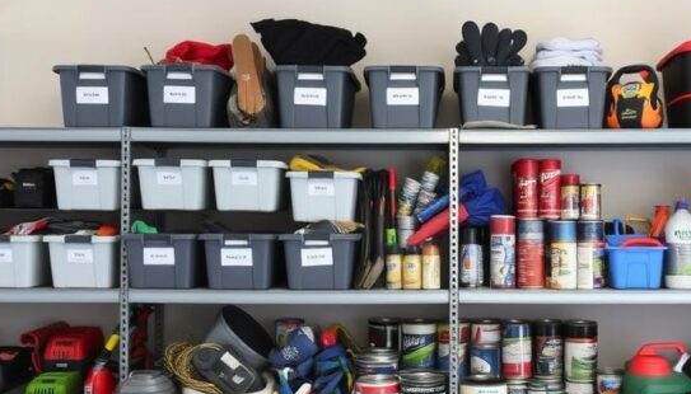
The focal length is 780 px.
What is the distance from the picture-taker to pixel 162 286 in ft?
12.2

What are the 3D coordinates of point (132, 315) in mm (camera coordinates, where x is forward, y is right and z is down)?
(4087, -1048, 597)

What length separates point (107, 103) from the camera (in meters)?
3.81

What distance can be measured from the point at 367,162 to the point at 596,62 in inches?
52.2

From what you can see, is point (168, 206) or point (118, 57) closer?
point (168, 206)

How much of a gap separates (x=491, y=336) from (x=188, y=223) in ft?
5.72

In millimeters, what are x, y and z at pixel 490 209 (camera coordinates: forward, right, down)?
(3737, 711, 59)

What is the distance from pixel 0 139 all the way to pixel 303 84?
1.45m

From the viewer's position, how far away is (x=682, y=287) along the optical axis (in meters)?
3.40

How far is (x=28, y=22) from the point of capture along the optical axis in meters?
4.51

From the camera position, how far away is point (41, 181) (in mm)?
3964

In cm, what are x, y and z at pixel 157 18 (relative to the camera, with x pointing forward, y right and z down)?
(441, -100, -97)

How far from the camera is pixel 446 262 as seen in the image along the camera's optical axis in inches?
158

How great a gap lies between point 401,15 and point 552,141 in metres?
1.20

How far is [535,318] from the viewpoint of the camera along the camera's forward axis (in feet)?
13.3

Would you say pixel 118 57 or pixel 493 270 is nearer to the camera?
pixel 493 270

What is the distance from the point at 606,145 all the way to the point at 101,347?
2778mm

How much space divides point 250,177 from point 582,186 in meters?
1.56

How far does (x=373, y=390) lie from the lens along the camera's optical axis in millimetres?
3506

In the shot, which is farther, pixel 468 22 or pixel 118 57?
pixel 118 57

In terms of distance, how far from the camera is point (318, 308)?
13.9 feet
